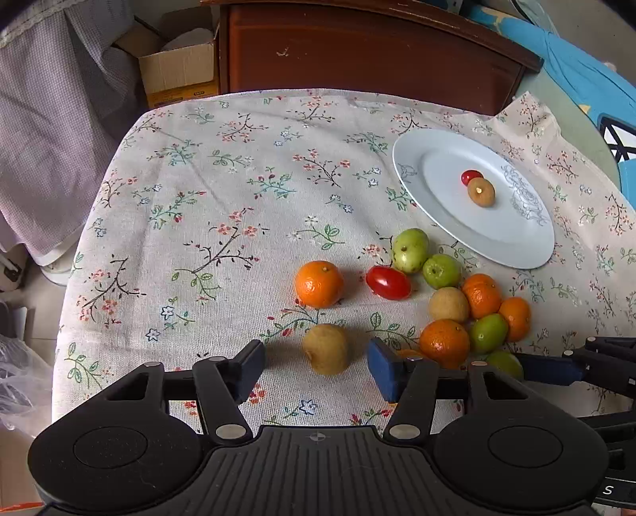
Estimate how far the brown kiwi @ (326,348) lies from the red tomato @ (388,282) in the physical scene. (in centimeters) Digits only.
6.4

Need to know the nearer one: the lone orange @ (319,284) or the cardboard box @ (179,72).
lone orange

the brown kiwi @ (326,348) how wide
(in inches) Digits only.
1.0

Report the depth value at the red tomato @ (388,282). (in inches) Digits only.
7.4

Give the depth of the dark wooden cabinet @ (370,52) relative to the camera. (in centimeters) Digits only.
28.8

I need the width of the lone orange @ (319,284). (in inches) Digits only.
1.2

